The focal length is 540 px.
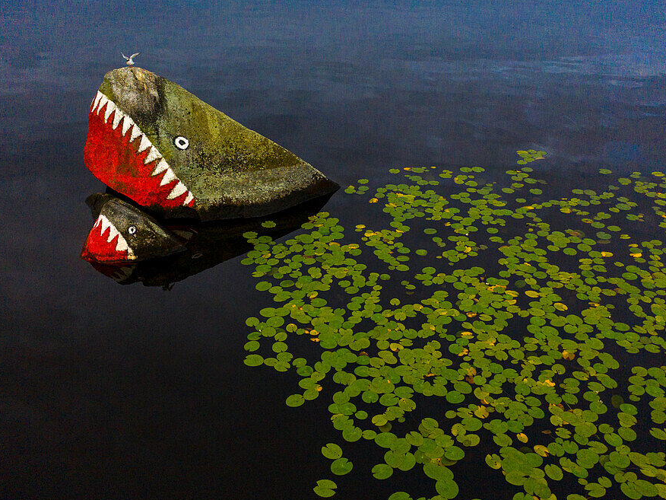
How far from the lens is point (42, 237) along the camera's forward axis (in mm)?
7047

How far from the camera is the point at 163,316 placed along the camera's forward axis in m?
5.71

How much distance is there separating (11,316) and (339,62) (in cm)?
1154

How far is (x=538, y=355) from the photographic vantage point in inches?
199

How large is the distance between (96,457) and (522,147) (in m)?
8.47

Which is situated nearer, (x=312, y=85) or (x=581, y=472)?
(x=581, y=472)

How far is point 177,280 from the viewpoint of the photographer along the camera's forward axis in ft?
20.5

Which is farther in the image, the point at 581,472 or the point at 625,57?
the point at 625,57

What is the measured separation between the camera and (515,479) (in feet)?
12.9

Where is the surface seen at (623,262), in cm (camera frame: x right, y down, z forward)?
(347, 15, 644)

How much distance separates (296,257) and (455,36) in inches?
557

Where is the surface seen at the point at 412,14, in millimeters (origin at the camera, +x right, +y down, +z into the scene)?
(3060, -9078, 20919)

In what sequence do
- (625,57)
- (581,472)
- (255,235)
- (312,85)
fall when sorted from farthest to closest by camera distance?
(625,57) → (312,85) → (255,235) → (581,472)

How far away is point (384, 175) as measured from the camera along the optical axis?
344 inches

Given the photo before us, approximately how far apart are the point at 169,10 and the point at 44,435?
19.7 m

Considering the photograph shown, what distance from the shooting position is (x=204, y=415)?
178 inches

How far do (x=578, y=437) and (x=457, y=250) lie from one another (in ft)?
9.51

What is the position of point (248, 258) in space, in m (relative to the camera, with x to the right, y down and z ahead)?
(-1.03, 0.10, 6.60)

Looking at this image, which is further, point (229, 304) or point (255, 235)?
point (255, 235)

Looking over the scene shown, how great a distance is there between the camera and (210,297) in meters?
5.97

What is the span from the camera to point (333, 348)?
513cm

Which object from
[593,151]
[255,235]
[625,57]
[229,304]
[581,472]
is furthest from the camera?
[625,57]

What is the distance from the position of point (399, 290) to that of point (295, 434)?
7.22ft
